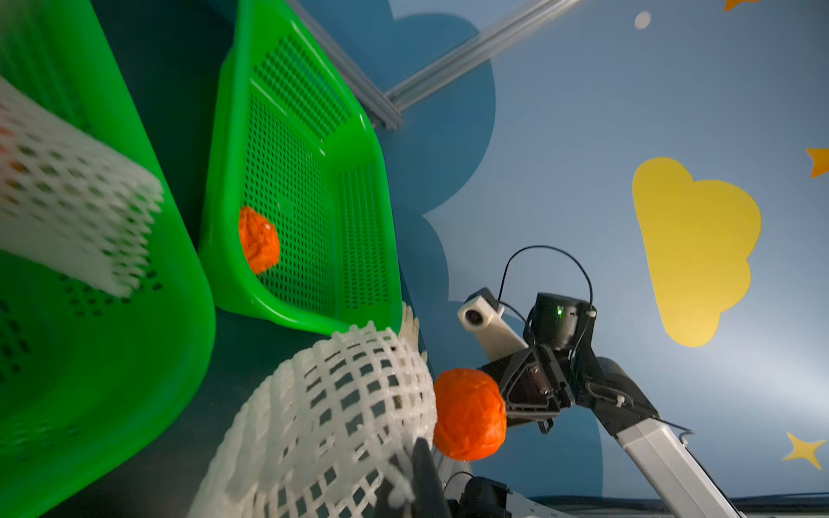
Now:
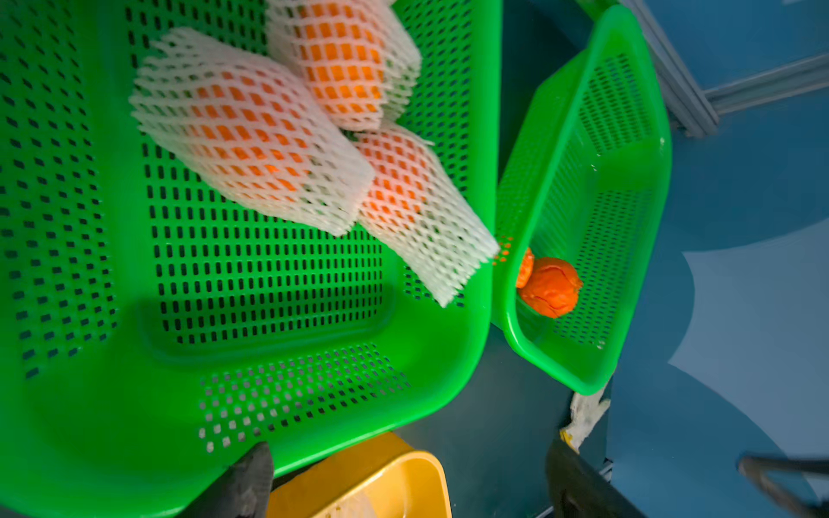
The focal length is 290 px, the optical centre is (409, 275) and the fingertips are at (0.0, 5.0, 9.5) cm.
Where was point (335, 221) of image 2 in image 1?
out of view
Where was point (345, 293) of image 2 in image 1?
out of view
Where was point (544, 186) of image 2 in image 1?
[232, 144]
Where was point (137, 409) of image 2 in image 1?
out of view
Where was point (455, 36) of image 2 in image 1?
out of view
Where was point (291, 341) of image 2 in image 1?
out of view
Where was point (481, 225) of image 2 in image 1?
[108, 151]
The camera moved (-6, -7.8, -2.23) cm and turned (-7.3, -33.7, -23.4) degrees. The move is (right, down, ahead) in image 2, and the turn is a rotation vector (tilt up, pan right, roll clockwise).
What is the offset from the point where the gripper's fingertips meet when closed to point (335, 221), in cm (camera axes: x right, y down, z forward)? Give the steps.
Match in image 1: out of view, so can't triangulate
Depth ≈ 18.4 cm
Right of the camera ≈ -4.7 cm
Down from the camera ≈ -3.2 cm
From the fingertips = (right, down, depth) - fingertips = (-4.7, -3.2, 18.4) - (0.0, 5.0, 9.5) = (-4.7, -8.2, 8.9) cm
Between the fingers? no
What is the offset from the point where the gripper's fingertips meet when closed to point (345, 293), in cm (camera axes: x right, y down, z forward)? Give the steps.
Match in image 1: out of view, so can't triangulate
Depth ≈ 26.2 cm
Right of the camera = (x - centre x) · depth / focal length = (345 - 409) · 26.2 / 290 = -5.8 cm
Down from the camera = (y - centre y) · depth / focal length = (293 - 275) · 26.2 / 290 = 1.6 cm
From the fingertips = (right, down, depth) - fingertips = (-5.8, 1.6, 26.2) - (0.0, 5.0, 9.5) = (-5.8, -3.4, 16.7) cm
Between the fingers? no
